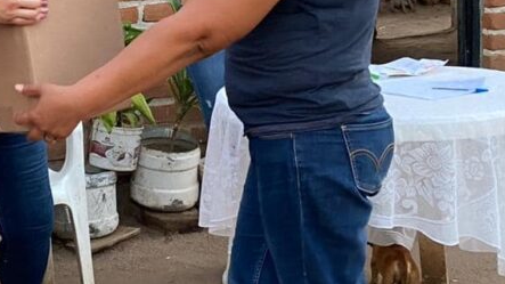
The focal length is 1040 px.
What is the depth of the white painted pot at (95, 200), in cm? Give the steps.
Opposite edges: (91, 169), (92, 239)
Actual size ≈ 27.6 cm
Apparent size = √((92 - 91)² + (239 - 169)²) = 70 px
Distance = focal length · actual size / apparent size = 1040 · 27.6 / 70 = 410.1 cm
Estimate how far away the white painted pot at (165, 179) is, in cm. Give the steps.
Opposite edges: (165, 137), (165, 212)
Actual size ≈ 30.7 cm
Apparent size = 212 - 137 = 75 px
Distance = focal length · actual size / apparent size = 1040 · 30.7 / 75 = 425.7 cm
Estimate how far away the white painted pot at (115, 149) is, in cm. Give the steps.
Opposite edges: (89, 142), (138, 151)
Actual size ≈ 20.3 cm
Apparent size = √((138 - 89)² + (151 - 142)²) = 50 px
Distance = focal length · actual size / apparent size = 1040 · 20.3 / 50 = 422.2 cm
